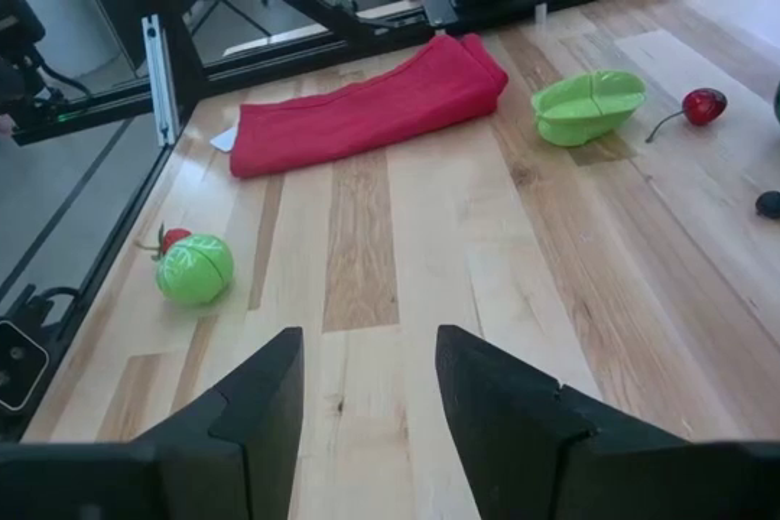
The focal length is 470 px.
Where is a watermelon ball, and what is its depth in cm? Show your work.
Position in the image: (195, 266)
Opposite edges: (158, 269), (233, 269)
Apparent span = 233 − 158 = 75 px
Actual span ≈ 4.7 cm
Distance from the camera = focal length × actual span ÷ apparent span = 470 × 4.7 ÷ 75 = 29.5 cm
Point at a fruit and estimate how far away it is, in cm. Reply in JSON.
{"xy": [705, 101], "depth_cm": 31.0}
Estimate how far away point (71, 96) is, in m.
0.650
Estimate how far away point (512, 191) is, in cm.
32.3
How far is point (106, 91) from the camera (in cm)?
65.2
